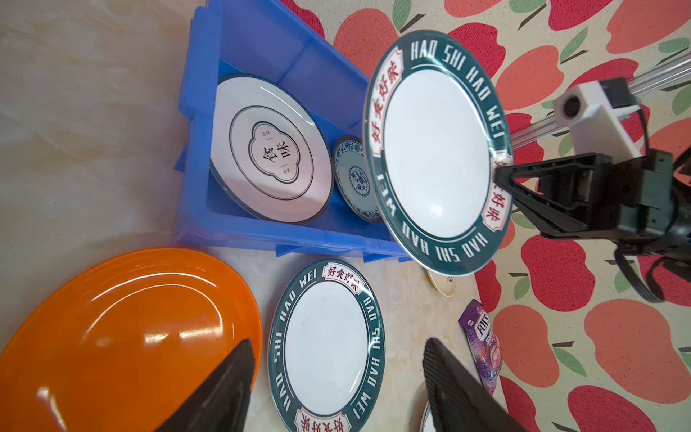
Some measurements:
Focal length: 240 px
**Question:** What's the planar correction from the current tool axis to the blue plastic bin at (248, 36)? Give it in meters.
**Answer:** Left: 0.100 m / up: 0.130 m.

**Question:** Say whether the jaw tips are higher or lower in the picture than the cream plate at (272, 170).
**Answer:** Lower.

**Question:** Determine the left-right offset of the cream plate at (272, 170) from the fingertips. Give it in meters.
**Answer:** Left: 0.076 m.

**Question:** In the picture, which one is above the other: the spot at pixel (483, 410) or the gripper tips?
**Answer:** The gripper tips.

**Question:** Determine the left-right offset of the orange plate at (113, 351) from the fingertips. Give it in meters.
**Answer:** Left: 0.153 m.

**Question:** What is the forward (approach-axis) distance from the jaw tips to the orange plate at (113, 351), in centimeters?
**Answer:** 4.7 cm.

